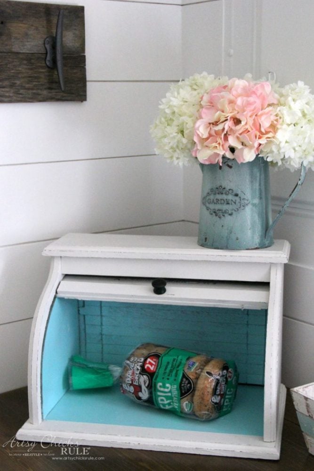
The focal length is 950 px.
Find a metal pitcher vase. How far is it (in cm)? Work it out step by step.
Position in the image: (238, 205)
Opposite edges: (221, 248), (258, 156)
Size in pixels = sqrt((258 - 221)^2 + (248 - 156)^2) = 99 px
Actual size: about 16.5 cm
Distance = focal length * actual size / size in pixels = 950 * 16.5 / 99 = 158.3 cm
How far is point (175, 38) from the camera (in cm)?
189.1
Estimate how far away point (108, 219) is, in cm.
186.8
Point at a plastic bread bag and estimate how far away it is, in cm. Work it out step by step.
Position in the image: (180, 381)
Opposite edges: (123, 369), (235, 392)
Size in pixels = sqrt((235 - 123)^2 + (392 - 369)^2) = 114 px
Actual size: about 19.1 cm
Distance = focal length * actual size / size in pixels = 950 * 19.1 / 114 = 159.2 cm
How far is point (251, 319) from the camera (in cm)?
170.6
